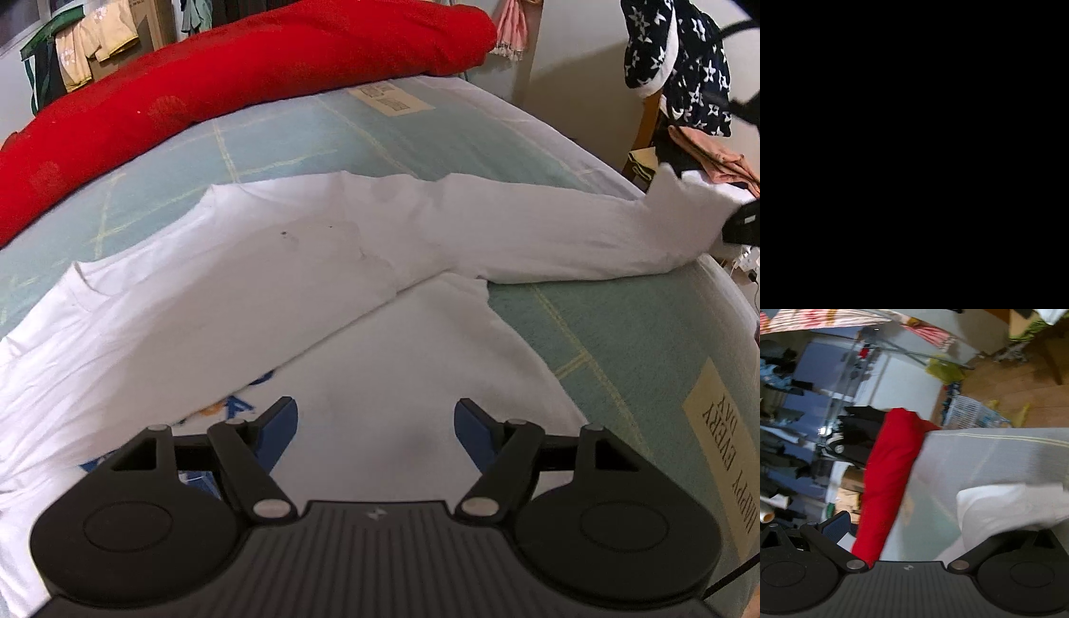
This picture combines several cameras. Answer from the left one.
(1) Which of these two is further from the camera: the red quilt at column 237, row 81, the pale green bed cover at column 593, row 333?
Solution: I'd go with the red quilt.
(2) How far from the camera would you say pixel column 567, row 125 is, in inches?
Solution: Looks like 51.4 inches.
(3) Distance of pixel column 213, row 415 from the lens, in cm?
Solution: Estimated at 17.8 centimetres.
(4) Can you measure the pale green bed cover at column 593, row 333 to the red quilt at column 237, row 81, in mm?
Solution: Just about 538 millimetres.
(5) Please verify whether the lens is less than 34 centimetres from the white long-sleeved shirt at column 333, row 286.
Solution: Yes.
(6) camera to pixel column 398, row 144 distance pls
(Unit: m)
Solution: 0.372 metres, roughly.
